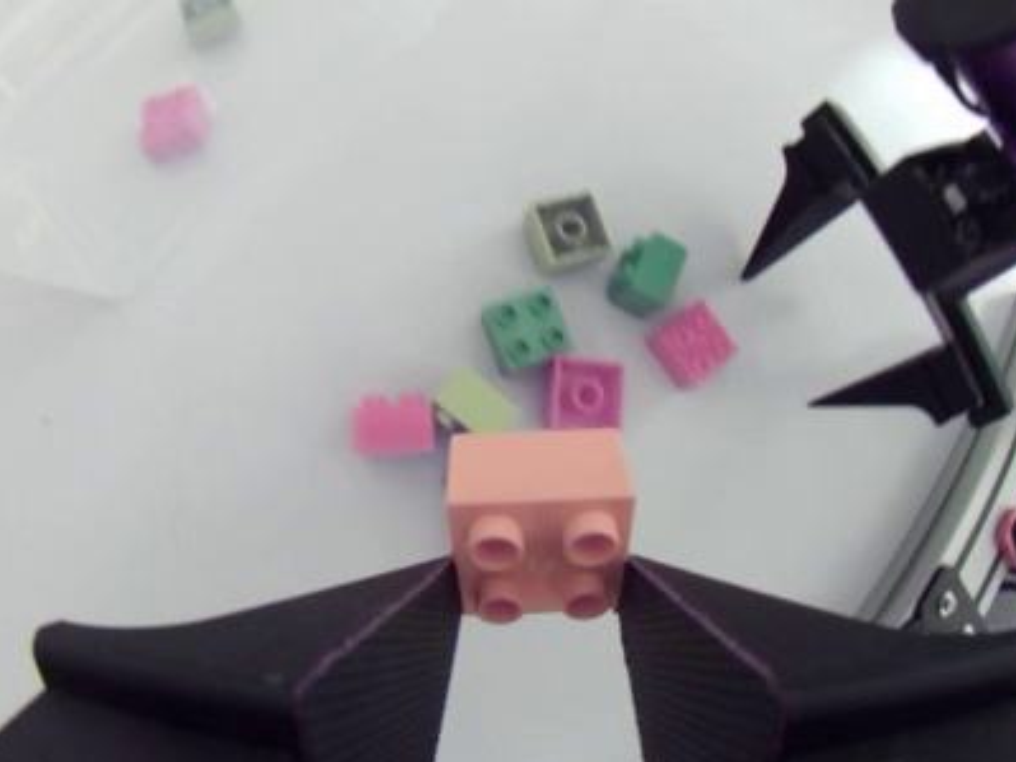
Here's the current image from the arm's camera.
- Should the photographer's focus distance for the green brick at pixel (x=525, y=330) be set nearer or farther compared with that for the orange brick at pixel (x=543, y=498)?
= farther
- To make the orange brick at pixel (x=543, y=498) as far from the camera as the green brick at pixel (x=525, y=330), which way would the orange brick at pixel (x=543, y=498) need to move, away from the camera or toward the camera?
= away from the camera
